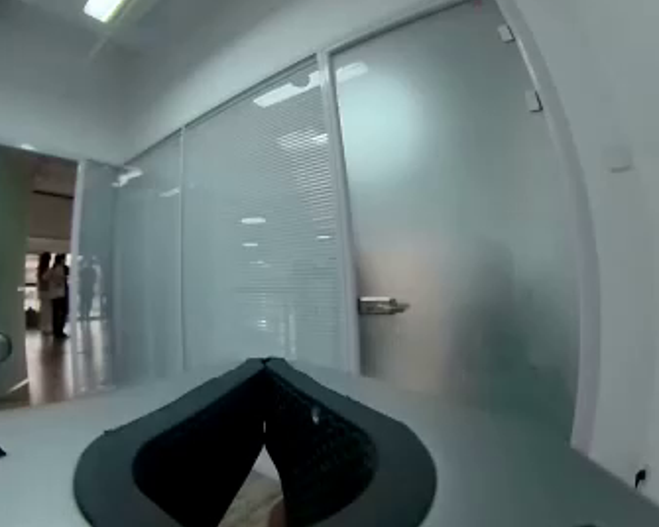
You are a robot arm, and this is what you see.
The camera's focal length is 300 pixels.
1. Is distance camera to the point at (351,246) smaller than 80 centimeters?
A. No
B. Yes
A. No
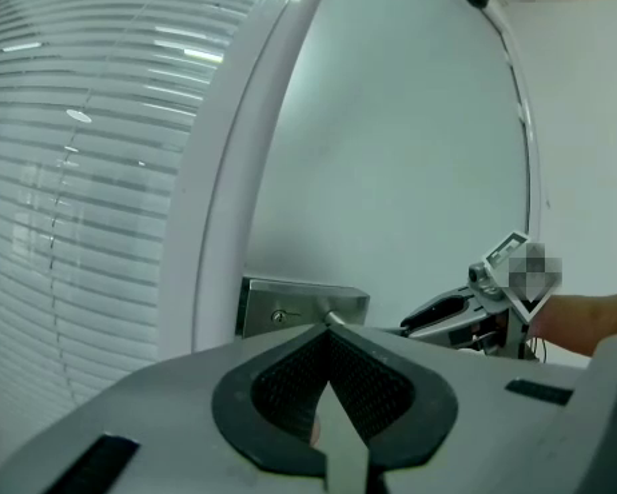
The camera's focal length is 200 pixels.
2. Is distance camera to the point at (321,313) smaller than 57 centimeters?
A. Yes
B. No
A. Yes
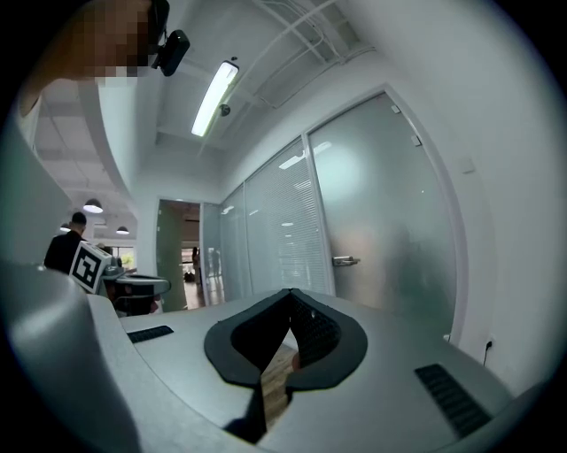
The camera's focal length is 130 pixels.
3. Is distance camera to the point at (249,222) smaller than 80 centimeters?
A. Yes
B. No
B. No
